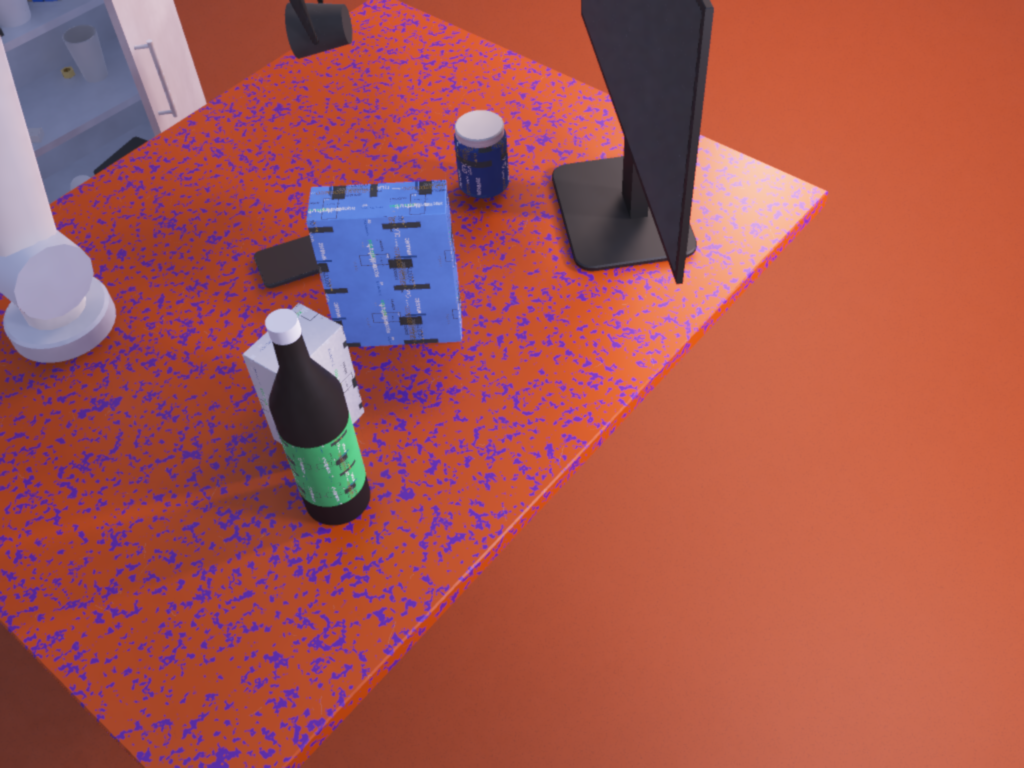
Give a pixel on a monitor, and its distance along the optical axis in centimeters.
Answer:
[657,132], 119.1 centimeters

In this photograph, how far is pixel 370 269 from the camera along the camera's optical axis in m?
1.253

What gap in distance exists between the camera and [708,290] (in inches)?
54.94

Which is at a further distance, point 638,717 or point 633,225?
point 638,717

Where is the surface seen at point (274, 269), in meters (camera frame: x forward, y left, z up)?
(1.446, 0.324, 0.156)

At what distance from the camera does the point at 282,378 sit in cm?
102.9

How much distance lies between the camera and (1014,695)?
5.513ft

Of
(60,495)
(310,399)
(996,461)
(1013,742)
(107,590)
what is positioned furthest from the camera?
(996,461)

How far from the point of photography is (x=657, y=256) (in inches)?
56.12

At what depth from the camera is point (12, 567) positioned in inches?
46.42

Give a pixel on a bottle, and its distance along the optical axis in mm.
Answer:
(315, 428), 1055 mm

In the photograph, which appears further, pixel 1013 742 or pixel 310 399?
pixel 1013 742

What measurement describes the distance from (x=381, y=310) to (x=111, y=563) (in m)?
0.427

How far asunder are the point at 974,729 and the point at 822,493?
46.7cm

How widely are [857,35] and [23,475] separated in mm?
2404

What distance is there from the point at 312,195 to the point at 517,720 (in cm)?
92.2

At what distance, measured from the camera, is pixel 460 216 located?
150.8 centimetres

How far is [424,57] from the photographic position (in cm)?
175.8

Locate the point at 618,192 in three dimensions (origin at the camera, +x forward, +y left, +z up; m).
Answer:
(1.510, -0.152, 0.273)
